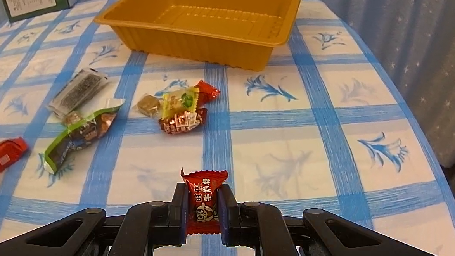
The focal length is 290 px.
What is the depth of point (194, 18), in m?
0.48
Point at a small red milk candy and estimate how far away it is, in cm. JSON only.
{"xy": [204, 195], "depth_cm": 12.9}
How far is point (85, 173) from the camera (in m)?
0.28
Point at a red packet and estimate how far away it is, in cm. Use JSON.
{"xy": [3, 156], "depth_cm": 28.1}
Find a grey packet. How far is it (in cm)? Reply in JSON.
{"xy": [81, 90], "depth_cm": 34.7}
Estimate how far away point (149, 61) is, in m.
0.41
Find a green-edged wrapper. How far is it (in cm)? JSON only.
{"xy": [79, 136], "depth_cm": 28.4}
